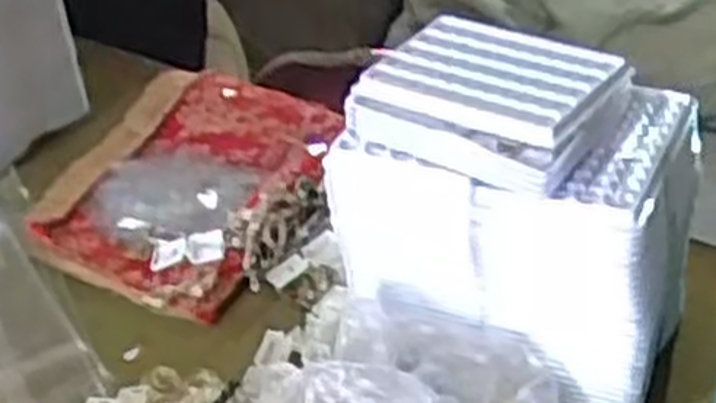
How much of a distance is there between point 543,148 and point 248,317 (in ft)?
0.911

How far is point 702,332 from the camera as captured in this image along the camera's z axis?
780 millimetres

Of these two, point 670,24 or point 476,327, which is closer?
point 476,327

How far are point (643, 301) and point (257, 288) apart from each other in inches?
11.09

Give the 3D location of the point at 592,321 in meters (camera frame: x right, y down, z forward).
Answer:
(0.130, 0.067, 0.619)

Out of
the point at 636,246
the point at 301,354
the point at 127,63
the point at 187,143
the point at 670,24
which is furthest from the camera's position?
the point at 670,24

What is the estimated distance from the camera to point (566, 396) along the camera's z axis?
0.659 m

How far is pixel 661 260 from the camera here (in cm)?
60.7

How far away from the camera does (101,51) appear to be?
1057 millimetres

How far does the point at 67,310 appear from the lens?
788 millimetres

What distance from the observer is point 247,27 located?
2136mm

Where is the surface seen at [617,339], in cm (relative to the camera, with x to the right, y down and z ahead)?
(14.3, 7.6, 61.6)

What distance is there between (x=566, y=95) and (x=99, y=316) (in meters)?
0.371

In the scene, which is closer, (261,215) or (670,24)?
(261,215)

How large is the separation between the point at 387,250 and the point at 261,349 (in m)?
0.124

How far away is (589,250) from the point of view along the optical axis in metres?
0.591

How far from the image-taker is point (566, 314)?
2.056 ft

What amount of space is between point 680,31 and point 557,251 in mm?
1189

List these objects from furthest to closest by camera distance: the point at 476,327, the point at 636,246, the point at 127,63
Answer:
the point at 127,63
the point at 476,327
the point at 636,246

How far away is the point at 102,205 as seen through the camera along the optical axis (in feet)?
2.859

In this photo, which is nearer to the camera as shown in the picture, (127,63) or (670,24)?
(127,63)

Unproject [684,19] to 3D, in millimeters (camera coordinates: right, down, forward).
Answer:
(495, -275, 1705)

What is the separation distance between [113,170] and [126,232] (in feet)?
0.282
